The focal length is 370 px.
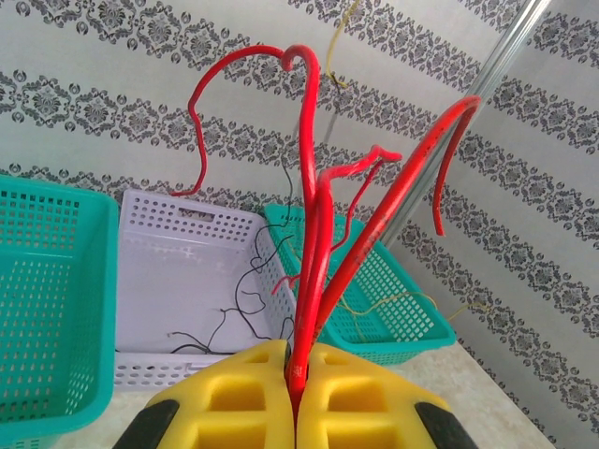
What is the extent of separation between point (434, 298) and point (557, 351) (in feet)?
0.909

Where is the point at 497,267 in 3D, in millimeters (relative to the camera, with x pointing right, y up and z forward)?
(454, -90, 813)

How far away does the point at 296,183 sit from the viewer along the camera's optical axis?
79.0cm

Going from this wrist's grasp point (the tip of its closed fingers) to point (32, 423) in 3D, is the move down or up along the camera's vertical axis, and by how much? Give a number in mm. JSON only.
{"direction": "down", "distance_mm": 112}

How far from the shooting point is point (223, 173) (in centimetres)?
68.9

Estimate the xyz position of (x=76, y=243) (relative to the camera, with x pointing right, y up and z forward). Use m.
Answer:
(-0.322, -0.024, 0.543)

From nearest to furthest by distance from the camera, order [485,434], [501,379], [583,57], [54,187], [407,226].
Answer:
[54,187]
[485,434]
[583,57]
[501,379]
[407,226]

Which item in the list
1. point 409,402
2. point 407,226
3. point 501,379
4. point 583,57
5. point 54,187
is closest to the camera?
point 409,402

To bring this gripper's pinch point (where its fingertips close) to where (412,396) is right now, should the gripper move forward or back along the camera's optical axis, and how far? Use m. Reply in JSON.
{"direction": "back", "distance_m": 0.028}

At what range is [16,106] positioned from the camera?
1.557 feet

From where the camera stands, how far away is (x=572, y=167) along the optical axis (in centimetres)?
70.7

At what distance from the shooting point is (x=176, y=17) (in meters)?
0.499

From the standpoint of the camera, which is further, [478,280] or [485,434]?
[478,280]

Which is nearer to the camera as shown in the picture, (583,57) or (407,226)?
(583,57)

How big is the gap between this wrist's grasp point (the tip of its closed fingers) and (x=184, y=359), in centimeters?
34.6

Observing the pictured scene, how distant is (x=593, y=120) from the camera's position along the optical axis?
68.4 centimetres

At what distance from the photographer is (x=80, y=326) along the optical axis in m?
0.429

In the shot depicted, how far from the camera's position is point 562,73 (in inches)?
28.59

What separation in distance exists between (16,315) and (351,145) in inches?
25.48

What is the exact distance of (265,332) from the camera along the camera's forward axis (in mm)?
585

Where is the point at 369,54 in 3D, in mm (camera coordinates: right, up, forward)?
(140, 320, 677)

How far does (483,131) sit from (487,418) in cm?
60.6

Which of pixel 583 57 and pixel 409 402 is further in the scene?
pixel 583 57

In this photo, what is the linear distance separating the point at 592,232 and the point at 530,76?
34.8 centimetres

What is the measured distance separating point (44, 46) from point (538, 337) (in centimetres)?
96.8

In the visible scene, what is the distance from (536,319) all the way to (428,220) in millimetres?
331

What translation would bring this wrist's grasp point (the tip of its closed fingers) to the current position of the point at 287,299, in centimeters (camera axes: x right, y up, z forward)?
(-0.9, -7.6, 47.1)
